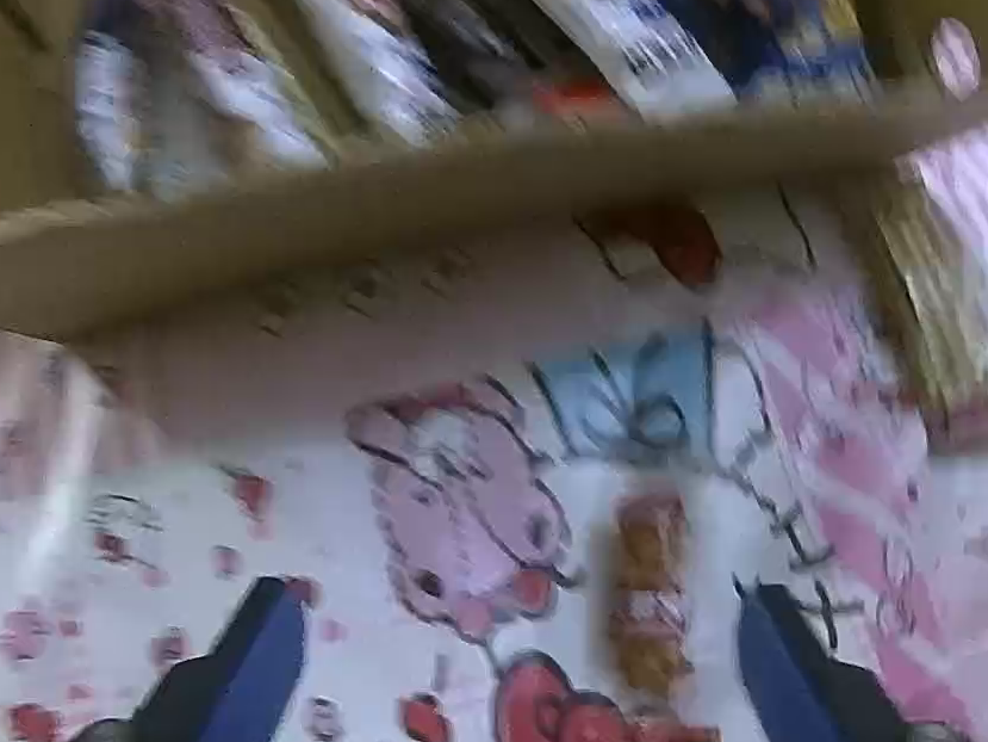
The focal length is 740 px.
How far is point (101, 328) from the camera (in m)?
0.17
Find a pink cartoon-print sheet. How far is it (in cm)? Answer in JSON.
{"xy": [38, 592], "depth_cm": 15.0}
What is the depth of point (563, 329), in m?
0.20
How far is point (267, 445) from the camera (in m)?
0.17
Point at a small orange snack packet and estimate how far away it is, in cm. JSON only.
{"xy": [648, 592], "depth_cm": 17.4}
